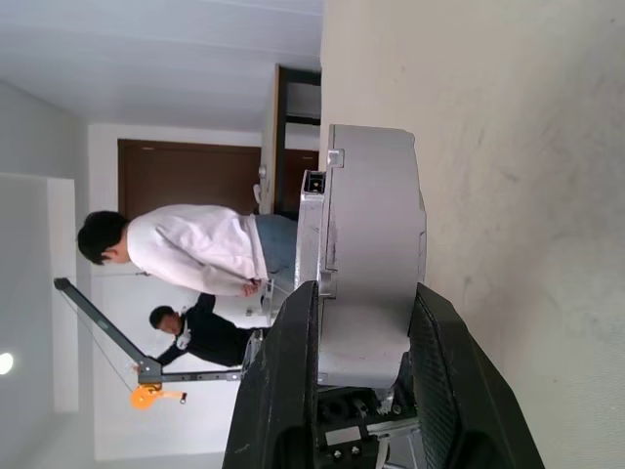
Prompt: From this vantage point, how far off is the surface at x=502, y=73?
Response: 21.9 cm

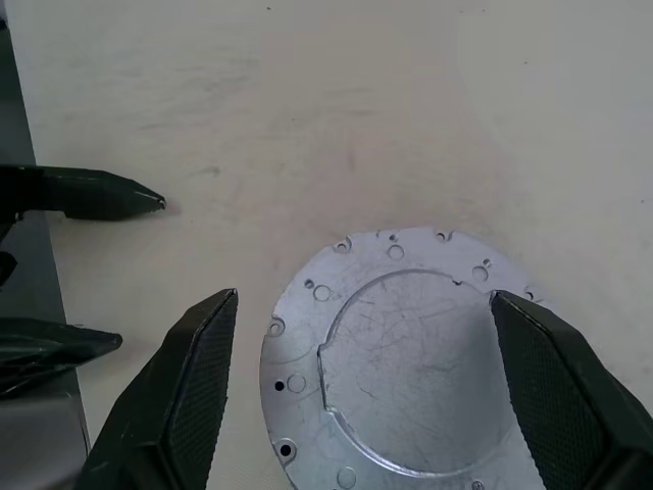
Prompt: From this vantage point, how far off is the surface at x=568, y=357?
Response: 7.2 cm

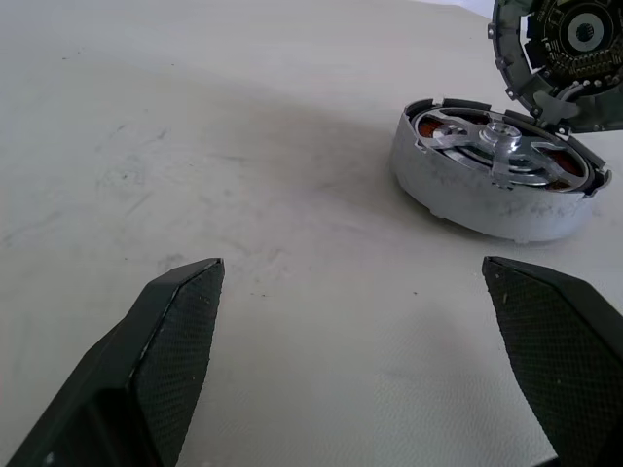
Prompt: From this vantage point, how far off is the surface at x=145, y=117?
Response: 20.9 cm

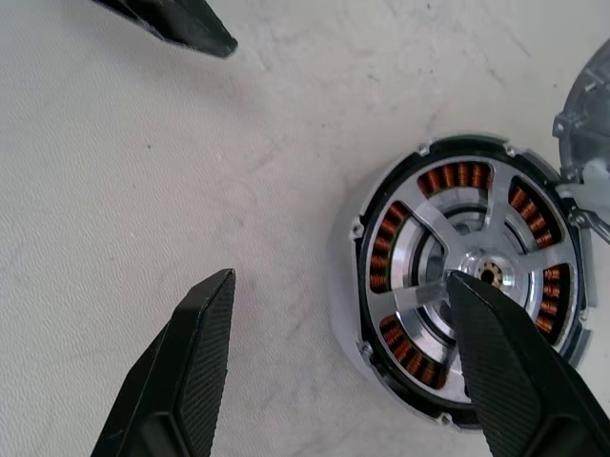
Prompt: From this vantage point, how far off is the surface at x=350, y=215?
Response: 12.9 cm

